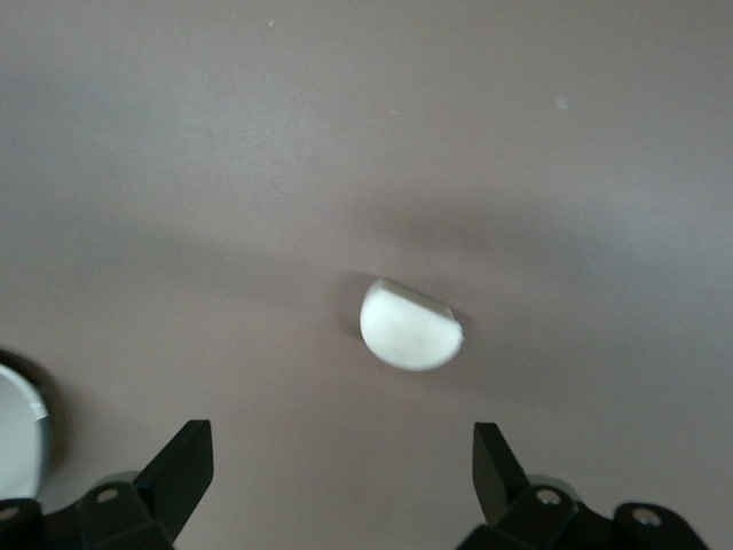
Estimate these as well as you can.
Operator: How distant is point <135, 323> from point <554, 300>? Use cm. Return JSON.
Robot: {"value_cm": 28.6}
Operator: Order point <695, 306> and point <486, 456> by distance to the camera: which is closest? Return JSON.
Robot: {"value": "point <486, 456>"}
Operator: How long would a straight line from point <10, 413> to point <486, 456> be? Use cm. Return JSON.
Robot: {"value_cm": 31.3}
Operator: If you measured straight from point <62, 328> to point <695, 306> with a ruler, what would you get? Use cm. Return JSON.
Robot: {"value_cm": 43.3}
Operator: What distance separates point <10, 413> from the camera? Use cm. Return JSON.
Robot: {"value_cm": 28.7}
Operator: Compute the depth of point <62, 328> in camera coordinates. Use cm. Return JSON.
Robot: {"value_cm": 30.8}
